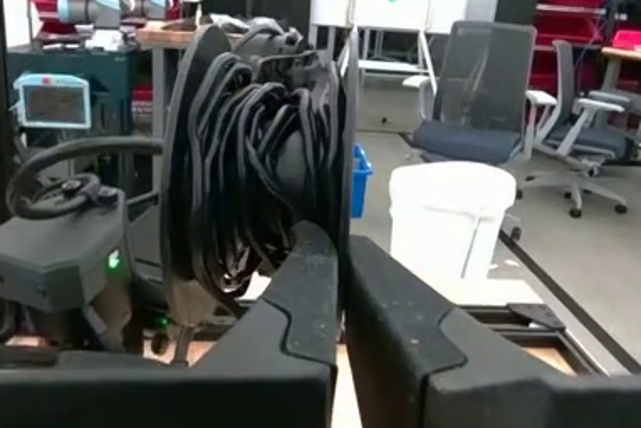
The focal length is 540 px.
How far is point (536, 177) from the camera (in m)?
3.599
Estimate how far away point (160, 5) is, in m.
3.023
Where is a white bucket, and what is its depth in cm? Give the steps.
Position in the image: (450, 195)
Edges: (394, 224), (503, 221)
Size in pixels = √((503 − 394)² + (224 − 221)²) = 109 px
Physical size ≈ 38.0 cm
Distance from the camera = focal length × physical size ÷ size in pixels = 540 × 38.0 ÷ 109 = 188.3 cm
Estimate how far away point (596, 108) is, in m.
3.293
